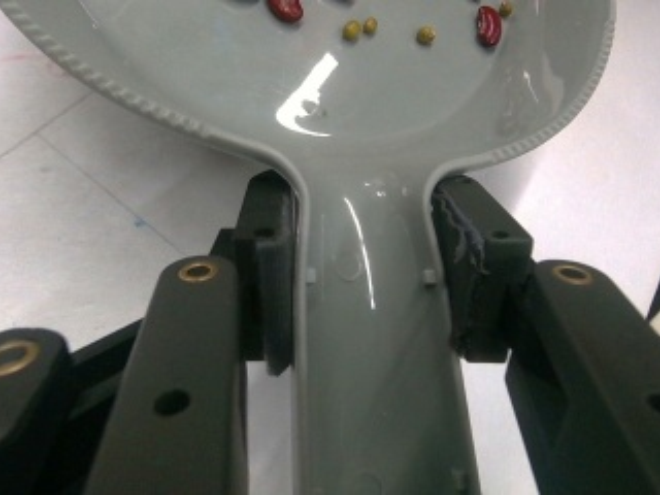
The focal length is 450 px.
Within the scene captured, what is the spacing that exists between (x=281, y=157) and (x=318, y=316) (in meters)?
0.03

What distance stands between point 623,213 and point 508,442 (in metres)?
0.11

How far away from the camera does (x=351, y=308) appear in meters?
0.09

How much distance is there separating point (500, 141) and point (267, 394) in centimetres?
8.8

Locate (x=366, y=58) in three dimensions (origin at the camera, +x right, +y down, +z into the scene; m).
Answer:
(0.010, -0.054, 0.128)

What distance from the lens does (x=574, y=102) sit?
0.11 m

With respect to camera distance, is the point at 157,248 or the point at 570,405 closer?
the point at 570,405

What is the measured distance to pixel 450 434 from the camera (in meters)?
0.08

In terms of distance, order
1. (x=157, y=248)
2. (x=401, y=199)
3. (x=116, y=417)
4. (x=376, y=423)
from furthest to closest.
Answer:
1. (x=157, y=248)
2. (x=401, y=199)
3. (x=376, y=423)
4. (x=116, y=417)

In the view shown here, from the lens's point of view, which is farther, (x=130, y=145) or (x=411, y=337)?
(x=130, y=145)

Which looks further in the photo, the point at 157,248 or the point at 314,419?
the point at 157,248

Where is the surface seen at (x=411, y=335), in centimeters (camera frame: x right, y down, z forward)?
(1.5, 1.7, 8.5)

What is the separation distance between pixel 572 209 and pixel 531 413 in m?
0.12

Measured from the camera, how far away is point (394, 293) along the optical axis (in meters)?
0.09

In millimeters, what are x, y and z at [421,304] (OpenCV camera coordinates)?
(18, 11, 87)

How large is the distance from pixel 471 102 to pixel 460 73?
0.037ft

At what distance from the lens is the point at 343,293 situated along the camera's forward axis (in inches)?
3.49

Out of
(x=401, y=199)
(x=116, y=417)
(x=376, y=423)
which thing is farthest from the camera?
(x=401, y=199)

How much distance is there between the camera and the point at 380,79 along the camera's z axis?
0.13 metres

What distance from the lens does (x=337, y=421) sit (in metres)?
0.08

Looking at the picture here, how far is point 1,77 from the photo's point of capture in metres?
0.14

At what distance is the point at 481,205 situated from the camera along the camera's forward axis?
0.09 meters

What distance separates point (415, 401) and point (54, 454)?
0.06 metres
